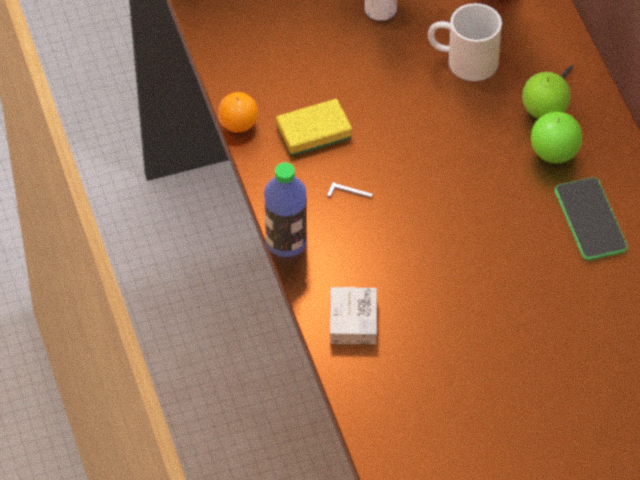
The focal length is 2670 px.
Find the distance between the phone located at (591, 219) and the camera. A rough figure will do. Say it as you would aloud. Answer: Fourteen feet.
Depth to the sponge located at (314, 127), please. A rough figure will do. Say it as you would aloud. Answer: Fourteen feet.
Is distance camera to the spot at pixel (555, 157) smaller than 29 feet? (Y/N) Answer: Y.
